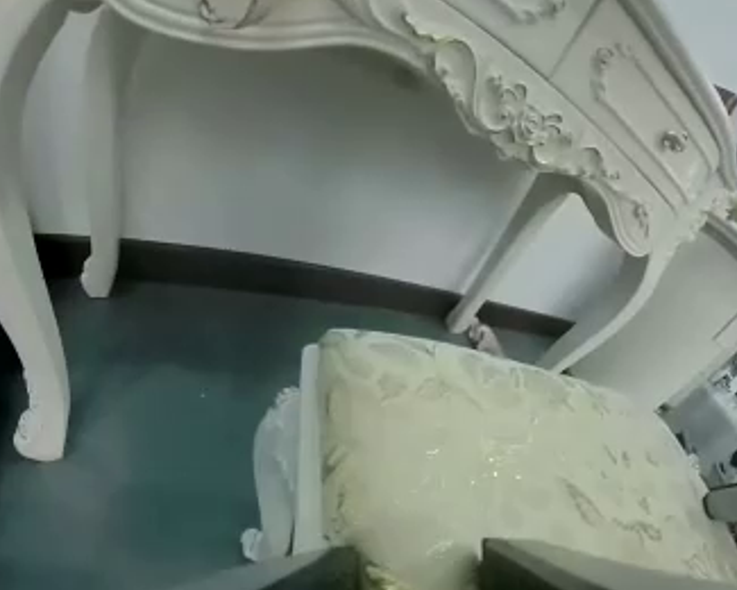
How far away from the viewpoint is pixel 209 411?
0.552m

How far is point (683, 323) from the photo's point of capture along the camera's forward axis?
824mm

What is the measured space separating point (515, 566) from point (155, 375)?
656 millimetres

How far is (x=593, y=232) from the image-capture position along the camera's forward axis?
1052mm

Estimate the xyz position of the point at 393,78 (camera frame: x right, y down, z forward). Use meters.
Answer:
(0.040, -0.423, 0.646)

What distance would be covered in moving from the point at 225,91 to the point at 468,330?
2.998 feet

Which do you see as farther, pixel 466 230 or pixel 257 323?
pixel 466 230

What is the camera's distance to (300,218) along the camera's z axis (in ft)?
2.592

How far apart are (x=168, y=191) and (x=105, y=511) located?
581 mm

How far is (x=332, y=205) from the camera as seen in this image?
791mm

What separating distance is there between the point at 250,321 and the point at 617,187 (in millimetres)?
727

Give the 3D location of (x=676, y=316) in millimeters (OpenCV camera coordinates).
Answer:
(952, 13, 842)

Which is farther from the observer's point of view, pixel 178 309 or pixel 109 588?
pixel 178 309

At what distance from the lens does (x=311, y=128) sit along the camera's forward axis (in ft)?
2.213

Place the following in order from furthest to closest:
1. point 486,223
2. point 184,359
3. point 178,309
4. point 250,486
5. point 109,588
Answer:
point 486,223 → point 178,309 → point 184,359 → point 250,486 → point 109,588

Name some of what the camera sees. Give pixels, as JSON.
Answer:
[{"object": "curved table leg", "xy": [14, 216]}, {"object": "cushion", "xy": [490, 466]}]

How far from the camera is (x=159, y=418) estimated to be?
50.5 centimetres

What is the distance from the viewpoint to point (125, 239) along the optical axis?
690 mm
